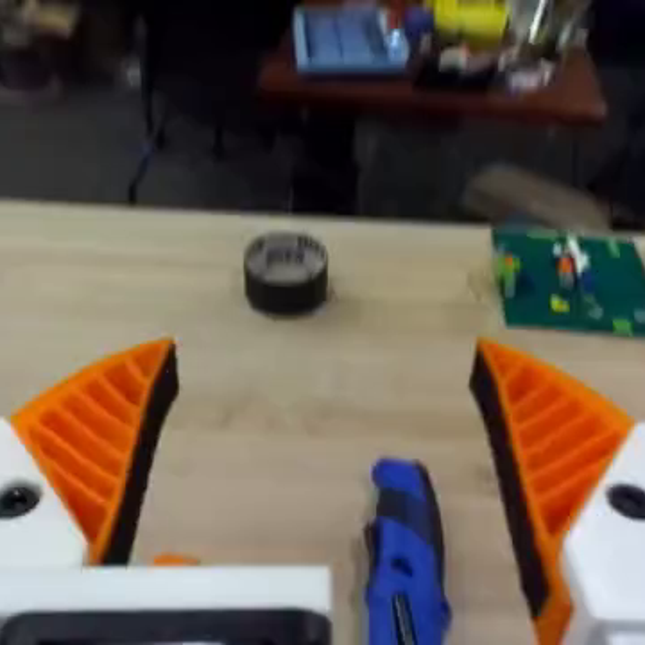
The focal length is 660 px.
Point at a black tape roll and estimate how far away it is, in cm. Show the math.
Pixel: (287, 258)
Opposite edges: (244, 274), (326, 274)
Size in pixels = 326 − 244 = 82 px
Actual size ≈ 7.8 cm
Distance from the camera = focal length × actual size / size in pixels = 660 × 7.8 / 82 = 62.8 cm
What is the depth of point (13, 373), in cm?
58.8
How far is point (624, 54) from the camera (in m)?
2.963
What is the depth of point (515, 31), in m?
1.424
